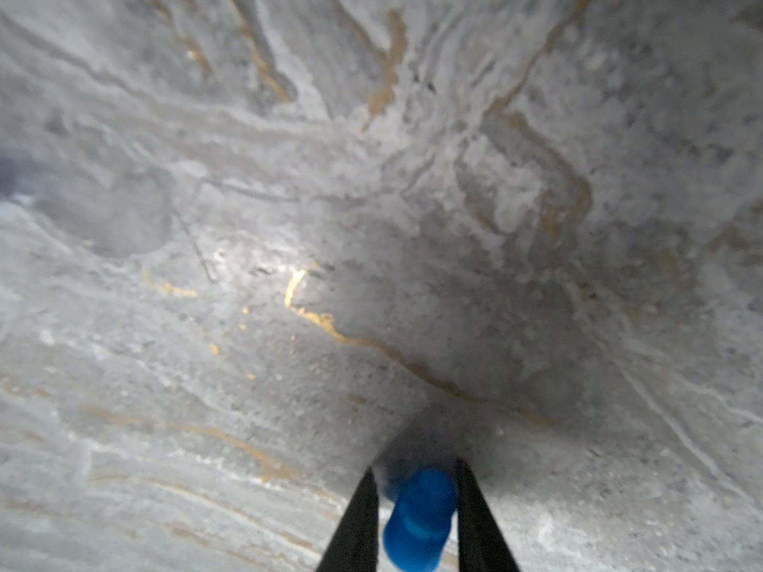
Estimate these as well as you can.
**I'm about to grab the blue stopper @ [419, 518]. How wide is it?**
Approx. 0.015 m.

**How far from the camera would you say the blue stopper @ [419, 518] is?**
Approx. 0.084 m.

